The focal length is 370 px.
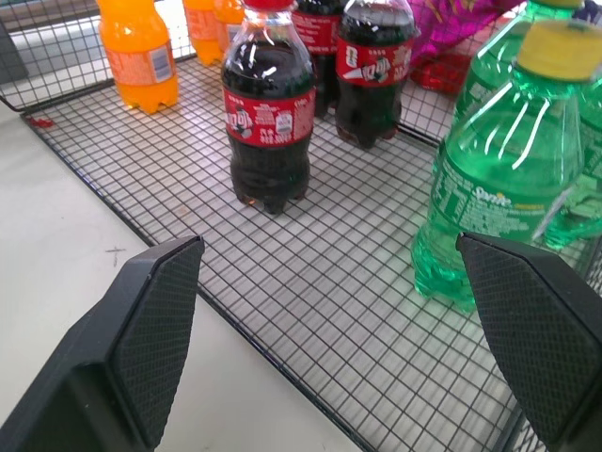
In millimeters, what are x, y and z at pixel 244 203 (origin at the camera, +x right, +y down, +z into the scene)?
(-43, -16, 299)

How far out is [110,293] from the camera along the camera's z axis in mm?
70

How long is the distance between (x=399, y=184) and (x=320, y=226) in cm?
8.7

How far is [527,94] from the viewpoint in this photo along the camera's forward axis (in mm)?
155

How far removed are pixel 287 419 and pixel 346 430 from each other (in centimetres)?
3.1

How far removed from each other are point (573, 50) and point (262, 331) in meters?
0.200

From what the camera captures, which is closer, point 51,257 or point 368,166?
point 51,257

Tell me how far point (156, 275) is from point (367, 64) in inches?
10.76

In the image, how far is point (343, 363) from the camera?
21.3 centimetres

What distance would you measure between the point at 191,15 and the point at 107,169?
225mm

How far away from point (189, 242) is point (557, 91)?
0.157 meters

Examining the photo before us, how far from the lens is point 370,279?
253 millimetres

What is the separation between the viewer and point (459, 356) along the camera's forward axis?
21.7 cm

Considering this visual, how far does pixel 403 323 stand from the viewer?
0.758 ft

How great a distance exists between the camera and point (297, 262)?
261 millimetres

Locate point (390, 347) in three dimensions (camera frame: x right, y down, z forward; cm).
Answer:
(5.5, 7.4, 22.0)

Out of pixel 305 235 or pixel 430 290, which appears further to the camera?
pixel 305 235

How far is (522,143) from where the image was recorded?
0.525ft

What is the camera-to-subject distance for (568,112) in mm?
158

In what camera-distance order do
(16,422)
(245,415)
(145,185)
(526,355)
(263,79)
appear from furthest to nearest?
1. (145,185)
2. (263,79)
3. (245,415)
4. (526,355)
5. (16,422)

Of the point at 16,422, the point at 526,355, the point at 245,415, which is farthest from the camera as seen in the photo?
the point at 245,415

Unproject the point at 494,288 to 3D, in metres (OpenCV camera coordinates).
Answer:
(0.045, 0.015, 0.086)
